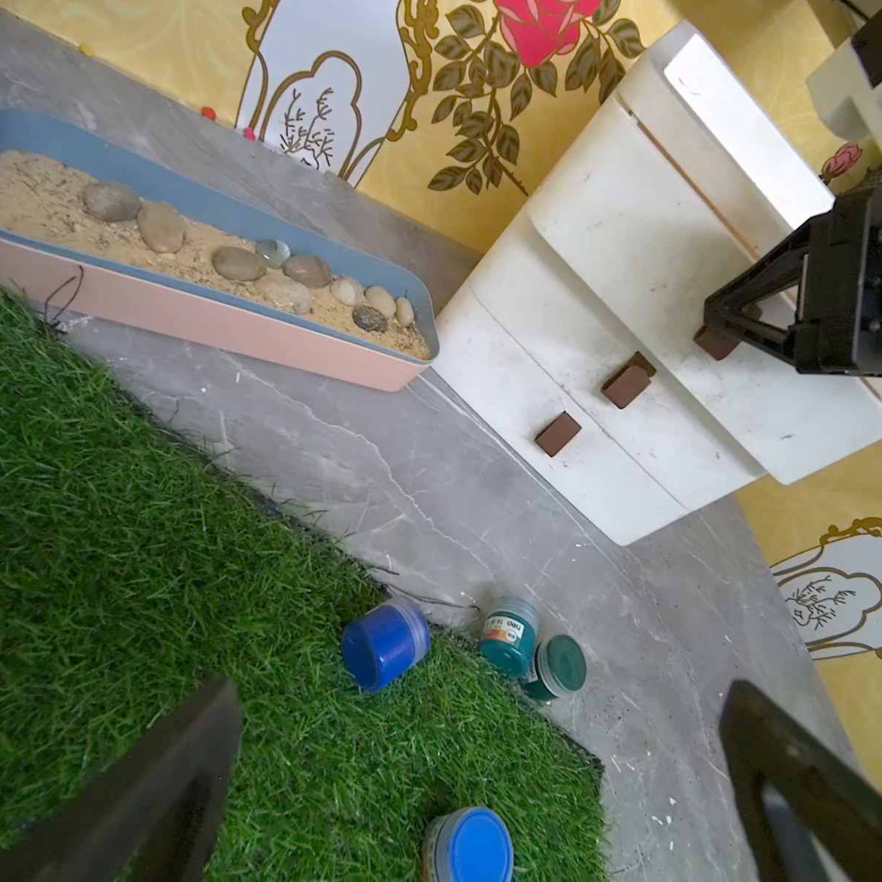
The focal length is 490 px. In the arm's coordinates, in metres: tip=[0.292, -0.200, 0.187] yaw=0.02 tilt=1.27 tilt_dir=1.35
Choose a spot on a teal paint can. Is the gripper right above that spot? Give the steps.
Teal paint can: pixel (509, 626)
Going straight down, the gripper lands at: (219, 798)
Error right in the picture ≈ 0.139 m
Error up in the picture ≈ 0.087 m
Picture right, in the arm's axes = (cos(yaw), sin(yaw)) = (cos(0.02), sin(0.02)) = (1.000, 0.020)
Picture up, in the arm's axes = (-sin(yaw), cos(yaw)) = (-0.020, 1.000)
Move = error right × picture right + error up × picture up = 0.139 × (1.000, 0.020) + 0.087 × (-0.020, 1.000) = (0.137, 0.090) m
Goal = tip + move = (0.292, -0.200) + (0.137, 0.090) = (0.429, -0.110) m
Length of the move = √(0.137² + 0.090²) = 0.164 m
Lined up (within 0.02 m)? 0.164 ≥ 0.02, so no
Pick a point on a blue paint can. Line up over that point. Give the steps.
Blue paint can: pixel (387, 638)
Going straight down, the gripper lands at: (219, 798)
Error right in the picture ≈ 0.052 m
Error up in the picture ≈ 0.061 m
Picture right, in the arm's axes = (cos(yaw), sin(yaw)) = (cos(0.02), sin(0.02)) = (1.000, 0.020)
Picture up, in the arm's axes = (-sin(yaw), cos(yaw)) = (-0.020, 1.000)
Move = error right × picture right + error up × picture up = 0.052 × (1.000, 0.020) + 0.061 × (-0.020, 1.000) = (0.051, 0.062) m
Goal = tip + move = (0.292, -0.200) + (0.051, 0.062) = (0.343, -0.138) m
Length of the move = √(0.051² + 0.062²) = 0.080 m
Already lined up (within 0.02 m)? 0.080 ≥ 0.02, so no
